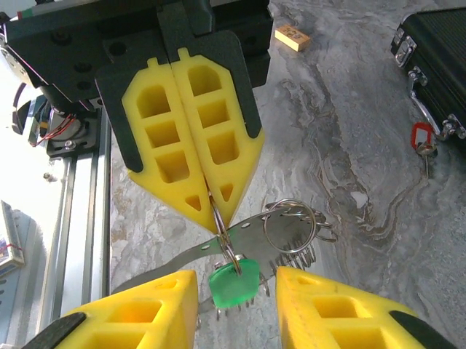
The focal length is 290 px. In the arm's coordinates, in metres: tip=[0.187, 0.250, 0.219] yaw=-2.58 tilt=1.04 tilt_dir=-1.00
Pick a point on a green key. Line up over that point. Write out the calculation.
Green key: pixel (231, 289)
Going straight down, the gripper lands at: (238, 294)
Error right in the image ≈ -0.002 m
Error up in the image ≈ 0.002 m
Image right, in the arm's axes = (cos(yaw), sin(yaw)) = (cos(-2.58), sin(-2.58)) = (-0.846, -0.533)
Image up, in the arm's axes = (-sin(yaw), cos(yaw)) = (0.533, -0.846)
Move = error right × image right + error up × image up = -0.002 × (-0.846, -0.533) + 0.002 × (0.533, -0.846) = (0.003, -0.001) m
Goal = tip + move = (0.187, 0.250) + (0.003, -0.001) = (0.190, 0.249) m
Length of the move = √(0.003² + (-0.001)²) = 0.003 m
Lined up already (within 0.02 m)? 0.003 < 0.02, so yes
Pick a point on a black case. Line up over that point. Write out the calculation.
Black case: pixel (429, 40)
Going straight down, the gripper lands at: (238, 294)
Error right in the image ≈ 0.264 m
Error up in the image ≈ 0.336 m
Image right, in the arm's axes = (cos(yaw), sin(yaw)) = (cos(-2.58), sin(-2.58)) = (-0.846, -0.533)
Image up, in the arm's axes = (-sin(yaw), cos(yaw)) = (0.533, -0.846)
Move = error right × image right + error up × image up = 0.264 × (-0.846, -0.533) + 0.336 × (0.533, -0.846) = (-0.044, -0.425) m
Goal = tip + move = (0.187, 0.250) + (-0.044, -0.425) = (0.143, -0.175) m
Length of the move = √((-0.044)² + (-0.425)²) = 0.427 m
Lined up already (within 0.02 m)? 0.427 ≥ 0.02, so no
